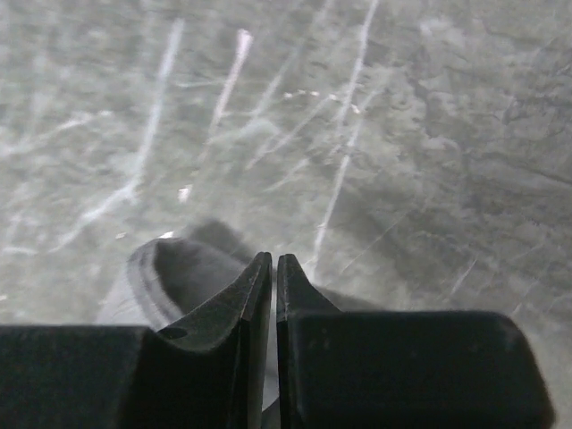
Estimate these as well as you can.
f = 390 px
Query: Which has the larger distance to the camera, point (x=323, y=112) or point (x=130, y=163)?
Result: Point (x=130, y=163)
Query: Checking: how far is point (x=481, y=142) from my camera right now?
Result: 0.159 m
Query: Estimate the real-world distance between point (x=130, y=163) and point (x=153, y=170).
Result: 0.016 m
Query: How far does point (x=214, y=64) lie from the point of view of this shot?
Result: 0.196 m
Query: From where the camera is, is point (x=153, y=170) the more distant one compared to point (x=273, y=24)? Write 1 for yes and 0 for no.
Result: 1
